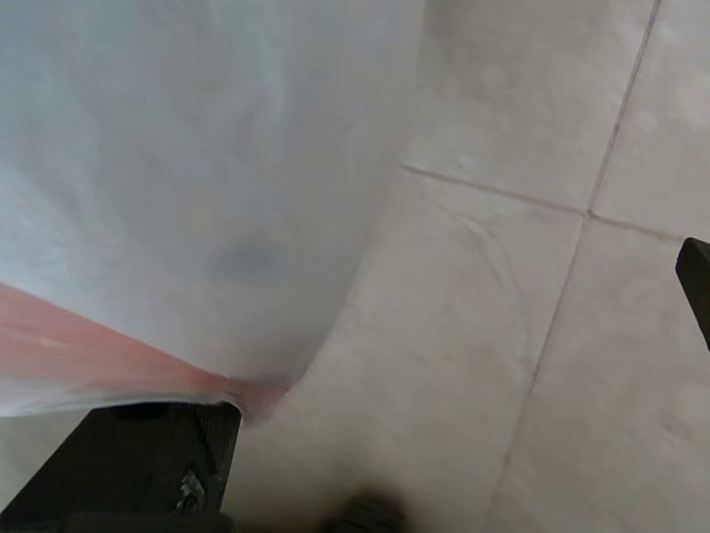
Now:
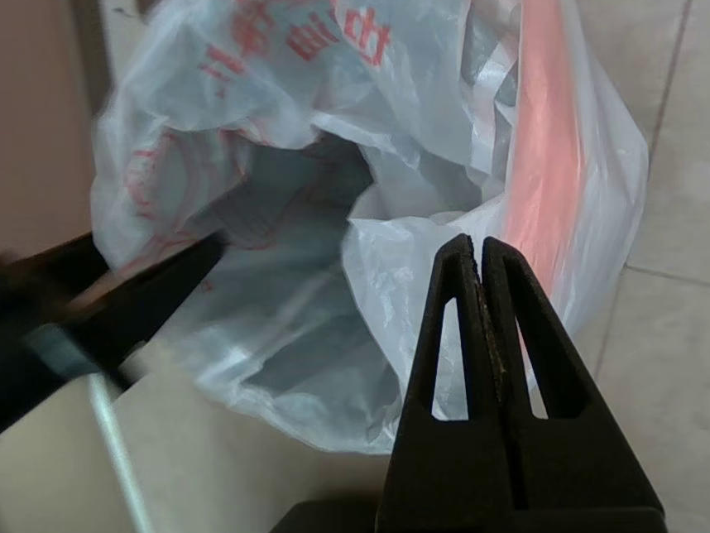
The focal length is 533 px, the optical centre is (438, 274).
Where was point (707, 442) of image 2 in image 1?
[670, 447]
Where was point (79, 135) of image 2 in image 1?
out of view
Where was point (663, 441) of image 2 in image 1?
[617, 447]
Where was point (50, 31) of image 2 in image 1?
out of view
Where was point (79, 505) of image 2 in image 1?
out of view
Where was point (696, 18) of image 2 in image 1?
out of view
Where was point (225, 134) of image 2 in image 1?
out of view
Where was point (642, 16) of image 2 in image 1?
out of view
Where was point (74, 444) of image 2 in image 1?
out of view
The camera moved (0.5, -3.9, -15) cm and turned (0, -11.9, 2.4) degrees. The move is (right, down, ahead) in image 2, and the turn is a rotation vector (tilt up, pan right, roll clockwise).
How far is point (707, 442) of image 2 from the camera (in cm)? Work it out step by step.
Same point in image 1: (670, 447)
Lens distortion: small
With the camera's turn undone = (670, 447) rotated by (0, 11.9, -2.4) degrees = (826, 455)
Parallax in x = 826 − 707 = 119 px
Pixels from centre = 826 − 438 = 388 px
Depth = (focal length × move right − pixels from centre × move ahead) / parallax = (533 × 0.5 − 388 × (-15)) / 119 = (266.5 − (-5820)) / 119 = 6086.5 / 119 = 51.1 cm
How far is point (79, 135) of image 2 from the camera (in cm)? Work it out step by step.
Same point in image 1: out of view, so can't triangulate
Estimated depth ≈ 61.4 cm
